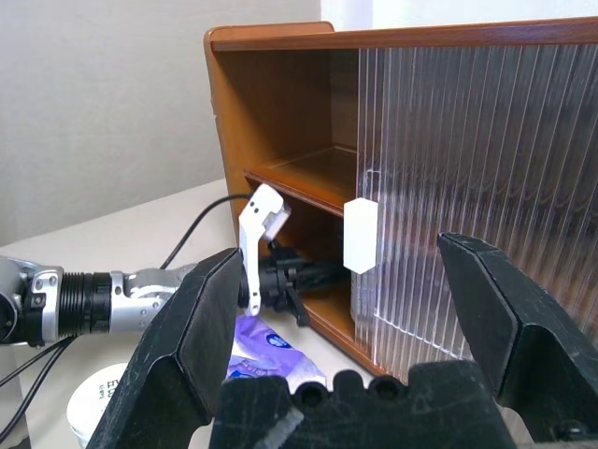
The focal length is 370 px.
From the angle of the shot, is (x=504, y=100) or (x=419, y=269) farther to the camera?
(x=419, y=269)

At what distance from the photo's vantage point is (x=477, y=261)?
0.085 m

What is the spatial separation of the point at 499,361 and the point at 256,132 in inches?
14.43

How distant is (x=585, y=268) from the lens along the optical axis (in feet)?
0.617

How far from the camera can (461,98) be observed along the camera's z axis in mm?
210

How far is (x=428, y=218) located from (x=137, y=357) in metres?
0.221

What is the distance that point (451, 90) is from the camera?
0.212 metres

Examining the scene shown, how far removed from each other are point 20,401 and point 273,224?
0.263 m

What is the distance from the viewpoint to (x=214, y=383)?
0.262 ft

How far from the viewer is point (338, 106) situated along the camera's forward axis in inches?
18.15

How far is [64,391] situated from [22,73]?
0.696 meters

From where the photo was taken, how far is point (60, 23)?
73.2 cm

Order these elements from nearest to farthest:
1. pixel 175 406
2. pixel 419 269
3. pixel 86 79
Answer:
pixel 175 406
pixel 419 269
pixel 86 79

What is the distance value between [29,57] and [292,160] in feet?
2.119

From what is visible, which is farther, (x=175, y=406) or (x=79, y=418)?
(x=79, y=418)

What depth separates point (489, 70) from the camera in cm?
19.4

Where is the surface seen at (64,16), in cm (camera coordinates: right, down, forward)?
(-46.3, -42.0, 73.2)

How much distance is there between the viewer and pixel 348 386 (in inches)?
2.46

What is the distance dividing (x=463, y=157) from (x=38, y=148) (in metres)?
0.866

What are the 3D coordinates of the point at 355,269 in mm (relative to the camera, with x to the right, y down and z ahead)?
(50, 37, 292)

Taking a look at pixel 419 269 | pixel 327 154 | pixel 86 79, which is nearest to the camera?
pixel 419 269

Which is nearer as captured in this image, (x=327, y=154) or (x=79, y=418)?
(x=79, y=418)

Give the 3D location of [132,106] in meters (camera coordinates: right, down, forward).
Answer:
(-0.382, -0.279, 0.863)
